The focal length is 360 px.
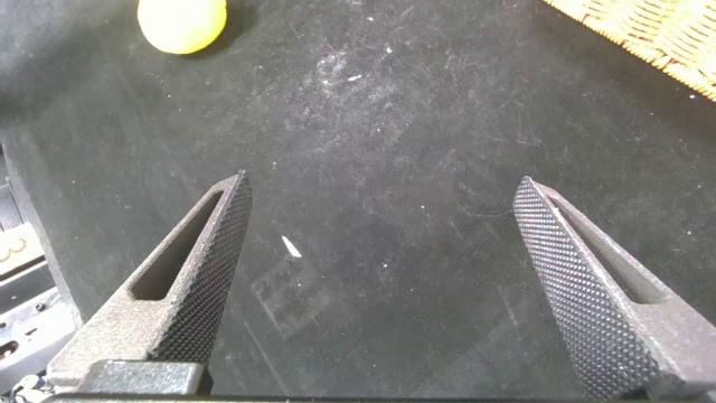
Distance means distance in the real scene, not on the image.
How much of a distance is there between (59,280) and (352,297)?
0.953 feet

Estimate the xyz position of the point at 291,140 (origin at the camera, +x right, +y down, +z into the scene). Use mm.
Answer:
(-54, -55, 307)

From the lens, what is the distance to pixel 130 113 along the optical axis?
1.205 feet

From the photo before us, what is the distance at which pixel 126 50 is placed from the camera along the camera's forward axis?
1.291ft

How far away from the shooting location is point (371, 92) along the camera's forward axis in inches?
11.71

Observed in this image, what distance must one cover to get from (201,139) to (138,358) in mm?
294

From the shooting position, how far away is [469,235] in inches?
9.71

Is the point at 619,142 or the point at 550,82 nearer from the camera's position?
the point at 619,142

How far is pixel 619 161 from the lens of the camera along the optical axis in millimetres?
232

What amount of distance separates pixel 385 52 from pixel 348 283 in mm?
192

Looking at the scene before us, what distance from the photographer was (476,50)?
0.922 feet

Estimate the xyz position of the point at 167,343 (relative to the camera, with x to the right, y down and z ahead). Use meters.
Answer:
(-0.041, 0.030, 0.078)

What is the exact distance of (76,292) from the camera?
32.9 centimetres

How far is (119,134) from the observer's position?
14.32 inches

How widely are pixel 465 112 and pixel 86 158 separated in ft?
1.219

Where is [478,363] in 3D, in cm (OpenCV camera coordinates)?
(7.6, 9.8, 22.4)

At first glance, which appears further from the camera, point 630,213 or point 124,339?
point 630,213

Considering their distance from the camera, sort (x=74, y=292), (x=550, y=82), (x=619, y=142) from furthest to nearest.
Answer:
(x=74, y=292) → (x=550, y=82) → (x=619, y=142)

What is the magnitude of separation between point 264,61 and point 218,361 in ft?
0.856

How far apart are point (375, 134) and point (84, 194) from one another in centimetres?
29.6

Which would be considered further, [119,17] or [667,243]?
[119,17]

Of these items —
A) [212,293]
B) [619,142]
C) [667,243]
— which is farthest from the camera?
[619,142]

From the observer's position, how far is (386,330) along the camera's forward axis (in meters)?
0.245
